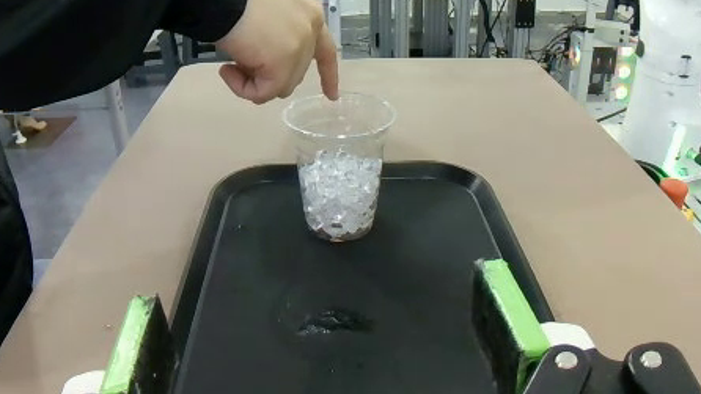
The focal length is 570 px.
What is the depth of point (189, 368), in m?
0.35
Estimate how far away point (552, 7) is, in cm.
267.1
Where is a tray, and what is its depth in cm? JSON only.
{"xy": [414, 281], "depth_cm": 42.2}
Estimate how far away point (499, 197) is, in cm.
53.2
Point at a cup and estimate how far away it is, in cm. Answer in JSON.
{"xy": [340, 167], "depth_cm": 43.1}
